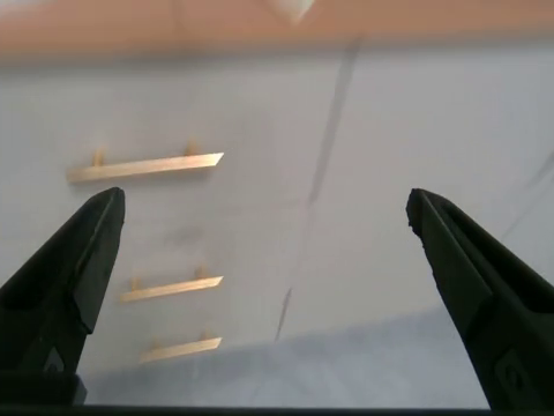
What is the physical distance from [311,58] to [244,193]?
0.610 feet

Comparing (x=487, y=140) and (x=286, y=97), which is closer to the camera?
(x=286, y=97)

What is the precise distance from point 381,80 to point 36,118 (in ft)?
1.126

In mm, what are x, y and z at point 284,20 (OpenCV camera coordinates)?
(6, -174, 347)

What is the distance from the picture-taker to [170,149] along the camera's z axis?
1.283ft

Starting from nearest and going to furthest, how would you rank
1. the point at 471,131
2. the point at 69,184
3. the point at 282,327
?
the point at 69,184
the point at 471,131
the point at 282,327

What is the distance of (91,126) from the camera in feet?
1.123

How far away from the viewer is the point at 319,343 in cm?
94.2

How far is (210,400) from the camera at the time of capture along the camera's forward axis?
2.720 ft

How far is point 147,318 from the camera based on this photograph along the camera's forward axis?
0.621 metres

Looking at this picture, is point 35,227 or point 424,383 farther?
point 424,383

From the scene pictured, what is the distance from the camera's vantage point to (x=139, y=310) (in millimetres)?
594

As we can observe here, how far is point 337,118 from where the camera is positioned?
431mm

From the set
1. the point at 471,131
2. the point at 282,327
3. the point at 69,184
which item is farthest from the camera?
the point at 282,327

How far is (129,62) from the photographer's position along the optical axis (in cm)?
30.7

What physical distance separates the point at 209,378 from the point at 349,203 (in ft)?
1.876

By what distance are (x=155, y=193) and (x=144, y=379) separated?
614mm

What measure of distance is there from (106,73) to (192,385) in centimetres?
75.7

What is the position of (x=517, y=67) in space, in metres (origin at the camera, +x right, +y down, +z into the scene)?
(0.273, -0.160, 0.452)

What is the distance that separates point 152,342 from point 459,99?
63.3cm

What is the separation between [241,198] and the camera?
18.87 inches

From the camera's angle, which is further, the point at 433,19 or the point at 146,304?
the point at 146,304

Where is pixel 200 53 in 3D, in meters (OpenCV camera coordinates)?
(-0.067, -0.134, 0.319)
